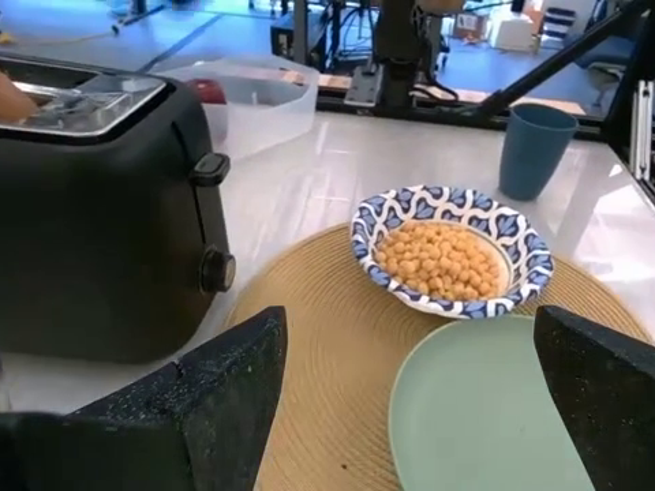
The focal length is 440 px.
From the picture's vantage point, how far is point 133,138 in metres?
0.259

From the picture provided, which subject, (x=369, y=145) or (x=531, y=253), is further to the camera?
(x=369, y=145)

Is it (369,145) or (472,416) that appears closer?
(472,416)

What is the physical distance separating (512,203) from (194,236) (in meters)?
0.399

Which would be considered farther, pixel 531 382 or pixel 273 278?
pixel 273 278

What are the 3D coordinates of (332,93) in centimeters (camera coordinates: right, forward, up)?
(1.0, 77.6, 26.5)

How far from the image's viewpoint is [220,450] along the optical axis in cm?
7.2

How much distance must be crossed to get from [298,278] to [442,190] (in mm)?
185

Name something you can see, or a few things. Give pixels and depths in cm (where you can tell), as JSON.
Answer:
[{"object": "mat", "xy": [321, 328], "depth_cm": 38.1}, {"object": "clear tub", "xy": [257, 104]}]

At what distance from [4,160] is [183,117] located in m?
0.098

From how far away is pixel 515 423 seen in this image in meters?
0.306

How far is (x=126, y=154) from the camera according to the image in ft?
0.824

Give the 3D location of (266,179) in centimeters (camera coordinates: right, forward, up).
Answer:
(-7.5, 57.3, 8.4)

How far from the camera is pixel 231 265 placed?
36.2cm

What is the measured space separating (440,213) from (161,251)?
0.295 meters

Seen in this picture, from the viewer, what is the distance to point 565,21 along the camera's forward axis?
12.734 feet

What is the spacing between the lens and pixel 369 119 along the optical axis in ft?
2.395

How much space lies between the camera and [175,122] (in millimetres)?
288
